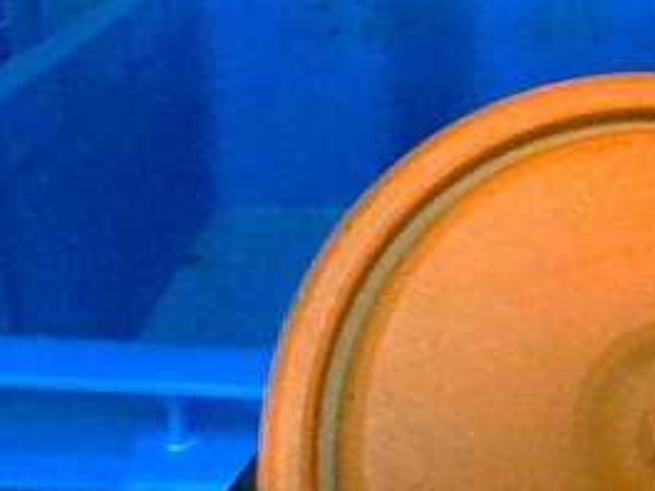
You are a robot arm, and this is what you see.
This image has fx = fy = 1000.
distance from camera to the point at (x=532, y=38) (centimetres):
56.5
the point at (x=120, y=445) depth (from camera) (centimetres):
20.1
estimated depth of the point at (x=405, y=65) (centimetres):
58.2
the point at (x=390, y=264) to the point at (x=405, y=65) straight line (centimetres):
53.0
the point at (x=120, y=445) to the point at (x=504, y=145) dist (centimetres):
15.3
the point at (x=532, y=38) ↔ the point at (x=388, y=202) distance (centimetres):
52.5
